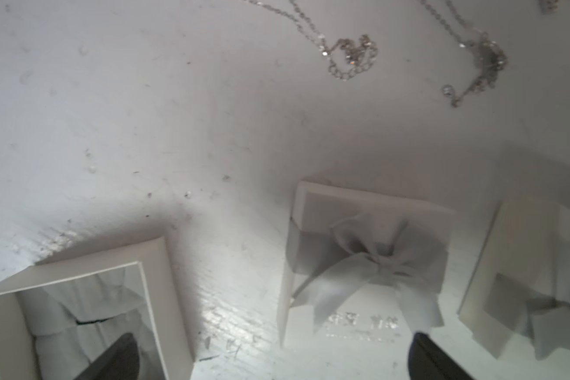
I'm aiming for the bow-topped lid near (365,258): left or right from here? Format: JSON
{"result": "right"}
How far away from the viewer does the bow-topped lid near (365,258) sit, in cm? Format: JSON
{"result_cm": 13.1}
